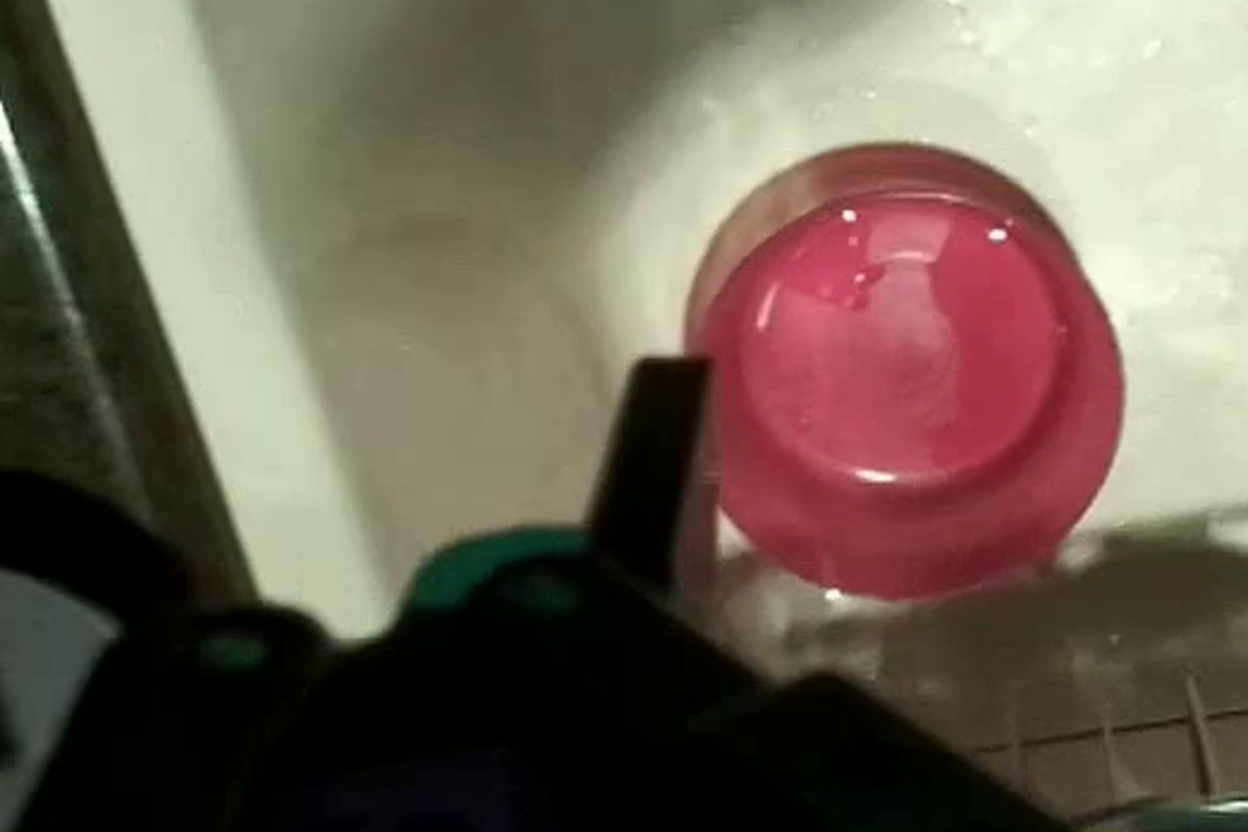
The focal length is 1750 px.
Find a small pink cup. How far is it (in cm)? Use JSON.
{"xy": [895, 312], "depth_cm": 51.0}
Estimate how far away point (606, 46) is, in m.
0.494
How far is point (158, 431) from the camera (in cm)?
32.3
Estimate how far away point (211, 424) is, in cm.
33.6
